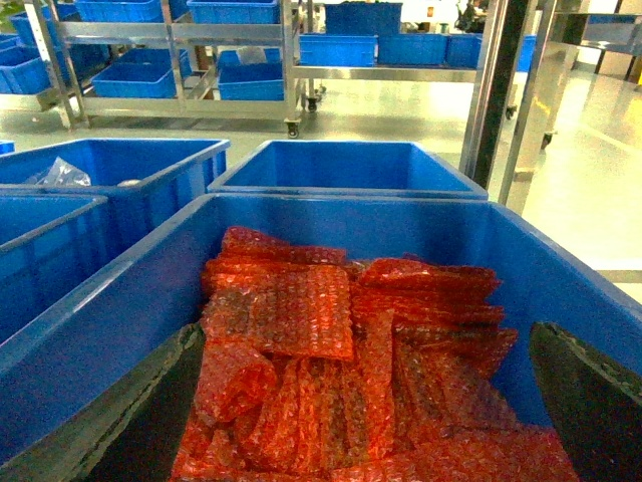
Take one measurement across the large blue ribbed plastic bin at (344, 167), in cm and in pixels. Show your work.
Real size ≈ 35.2 cm
Edges: (235, 165), (457, 170)
Size in the image = √((457 - 235)² + (170 - 165)²) = 222 px
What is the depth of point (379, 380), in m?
0.29
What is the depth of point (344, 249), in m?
0.46
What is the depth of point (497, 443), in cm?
22.7
